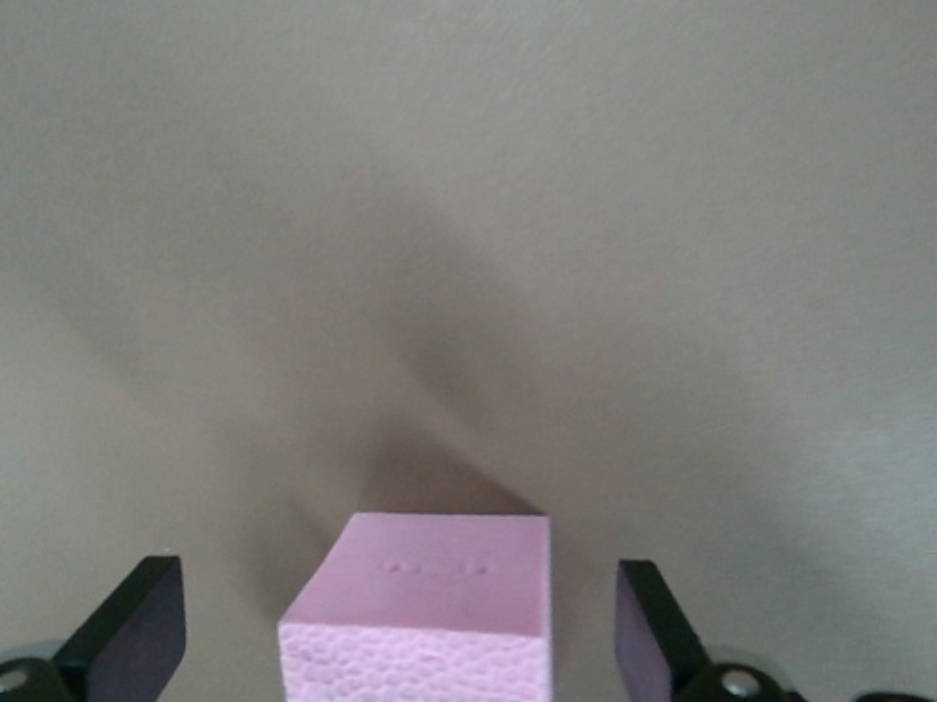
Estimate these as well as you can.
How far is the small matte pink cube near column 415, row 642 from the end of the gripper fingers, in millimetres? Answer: about 9 millimetres
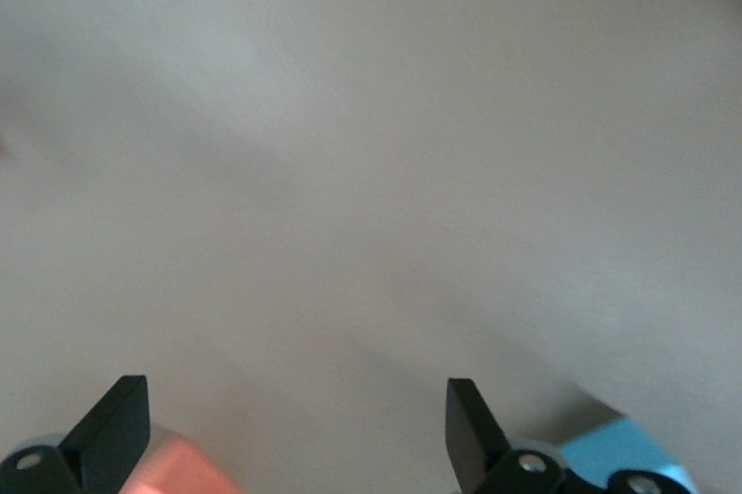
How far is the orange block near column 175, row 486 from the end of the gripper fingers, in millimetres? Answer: about 230 millimetres
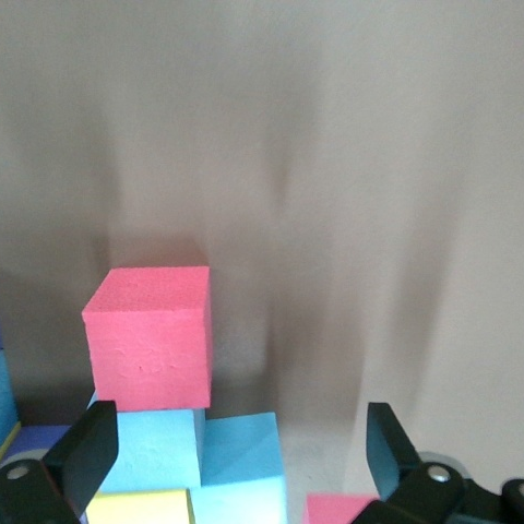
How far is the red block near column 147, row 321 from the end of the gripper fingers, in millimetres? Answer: about 77 millimetres
